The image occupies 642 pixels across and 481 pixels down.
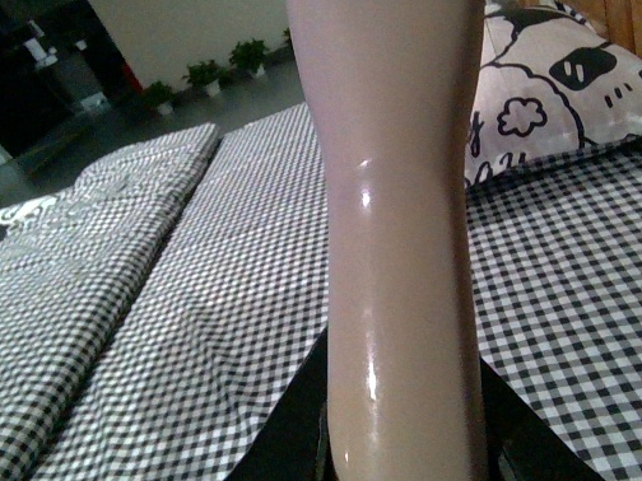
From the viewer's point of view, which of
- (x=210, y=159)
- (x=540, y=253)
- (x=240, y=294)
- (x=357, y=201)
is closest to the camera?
(x=357, y=201)

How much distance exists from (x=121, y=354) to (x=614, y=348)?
766 mm

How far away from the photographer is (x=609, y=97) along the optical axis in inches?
27.36

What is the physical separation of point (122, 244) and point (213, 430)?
602mm

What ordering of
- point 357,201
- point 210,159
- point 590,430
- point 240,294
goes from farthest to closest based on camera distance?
point 210,159 > point 240,294 > point 590,430 > point 357,201

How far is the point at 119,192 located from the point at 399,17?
148.9 centimetres

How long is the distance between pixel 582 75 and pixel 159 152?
1328 millimetres

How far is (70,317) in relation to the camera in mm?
944

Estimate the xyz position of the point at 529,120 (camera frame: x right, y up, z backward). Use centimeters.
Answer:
(31.6, 18.3, -74.9)

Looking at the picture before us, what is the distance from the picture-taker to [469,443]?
69mm

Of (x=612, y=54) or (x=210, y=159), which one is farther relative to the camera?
(x=210, y=159)

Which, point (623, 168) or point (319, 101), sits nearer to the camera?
point (319, 101)

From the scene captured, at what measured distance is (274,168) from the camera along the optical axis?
134.2 centimetres

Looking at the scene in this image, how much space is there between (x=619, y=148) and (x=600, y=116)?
112mm

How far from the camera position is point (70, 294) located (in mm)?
1023

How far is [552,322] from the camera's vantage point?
57.5 centimetres

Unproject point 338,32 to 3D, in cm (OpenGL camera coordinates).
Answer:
(0.3, 3.8, -9.2)

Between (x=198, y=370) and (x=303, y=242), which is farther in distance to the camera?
(x=303, y=242)

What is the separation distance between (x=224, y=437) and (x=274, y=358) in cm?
12.8

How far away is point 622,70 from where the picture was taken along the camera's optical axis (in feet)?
2.279

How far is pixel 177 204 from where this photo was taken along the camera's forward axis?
134.1 cm

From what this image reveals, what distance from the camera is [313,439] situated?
2.98 inches

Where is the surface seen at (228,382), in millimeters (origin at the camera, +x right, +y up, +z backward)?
(-130, -201, -730)
